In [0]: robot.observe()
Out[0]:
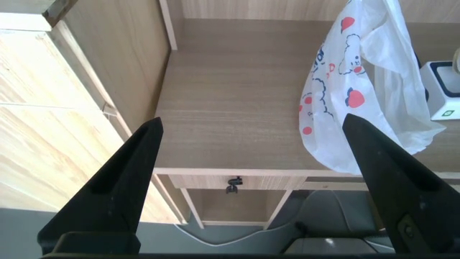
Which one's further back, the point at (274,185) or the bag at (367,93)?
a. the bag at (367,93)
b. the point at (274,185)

b.

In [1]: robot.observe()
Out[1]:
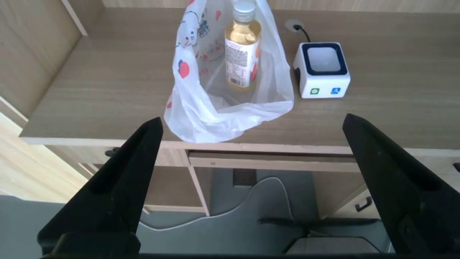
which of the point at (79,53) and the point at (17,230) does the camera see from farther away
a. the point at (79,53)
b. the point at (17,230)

b.

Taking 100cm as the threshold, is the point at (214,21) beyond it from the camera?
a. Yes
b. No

b.

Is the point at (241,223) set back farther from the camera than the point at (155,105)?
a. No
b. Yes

b.

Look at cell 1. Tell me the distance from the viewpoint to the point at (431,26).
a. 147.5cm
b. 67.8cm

b.

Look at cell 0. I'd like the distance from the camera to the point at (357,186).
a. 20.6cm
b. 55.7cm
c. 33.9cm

b.

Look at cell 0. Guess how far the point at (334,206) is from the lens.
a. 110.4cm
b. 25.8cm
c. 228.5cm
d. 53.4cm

a.

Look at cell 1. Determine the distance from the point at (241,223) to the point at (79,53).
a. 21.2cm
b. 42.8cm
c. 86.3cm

c.

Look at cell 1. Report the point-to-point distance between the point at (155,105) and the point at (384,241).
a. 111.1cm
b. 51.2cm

a.

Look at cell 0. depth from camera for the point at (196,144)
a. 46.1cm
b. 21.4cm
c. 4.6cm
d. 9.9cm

a.

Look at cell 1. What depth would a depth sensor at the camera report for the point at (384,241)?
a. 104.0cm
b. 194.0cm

a.

